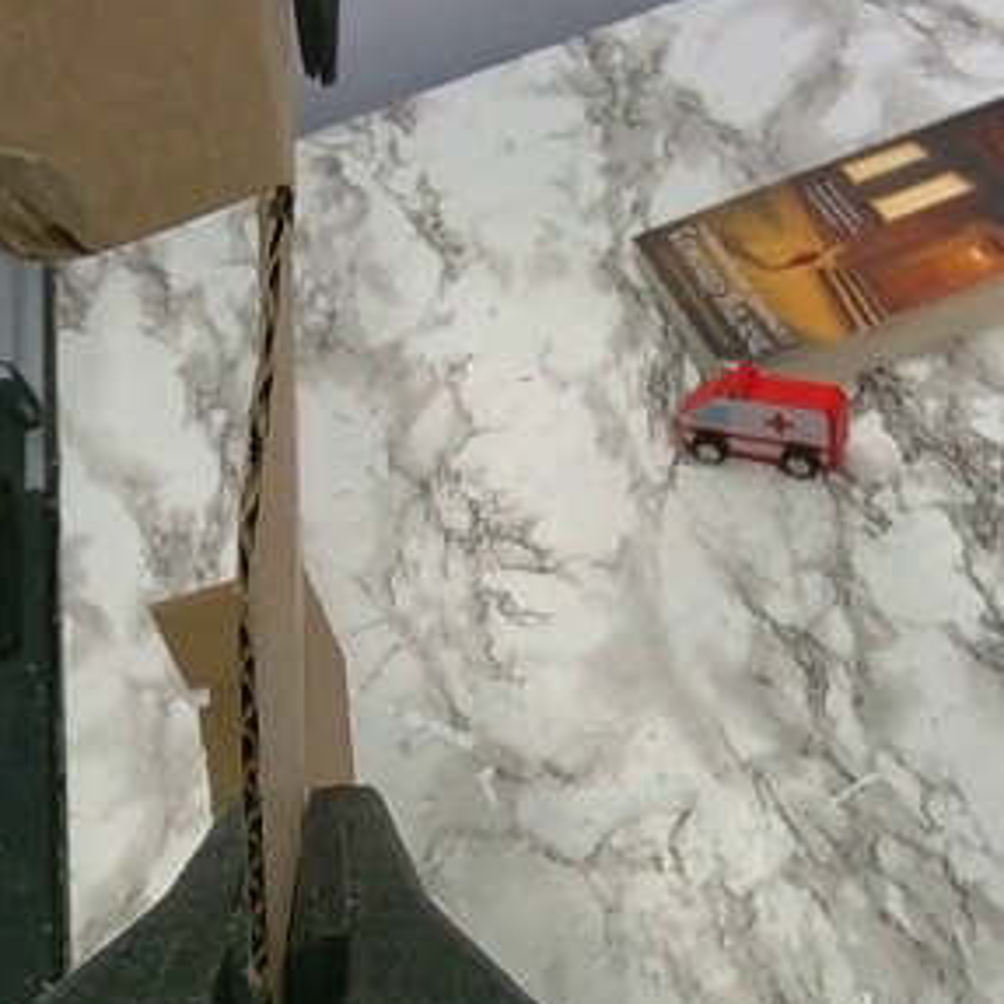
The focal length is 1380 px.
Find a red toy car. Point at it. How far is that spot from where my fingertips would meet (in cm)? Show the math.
Where the fingertips would meet: at (303, 809), depth: about 14.9 cm
Red toy car: at (746, 414), depth: about 56.3 cm
Ahead = object depth - fingertip depth = 56.3 - 14.9 = 41.4 cm
Right of the fingertips: about 16.2 cm
Down from the fingertips: about -11.0 cm
Total distance = sqrt(ahead^2 + right^2 + down^2) = sqrt(41.4^2 + 16.2^2 + (-11.0)^2) = 45.8 cm
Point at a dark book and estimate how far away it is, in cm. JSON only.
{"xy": [984, 215], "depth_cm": 60.6}
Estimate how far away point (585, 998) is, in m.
0.47
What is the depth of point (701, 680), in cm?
53.0
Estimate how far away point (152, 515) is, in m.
0.68
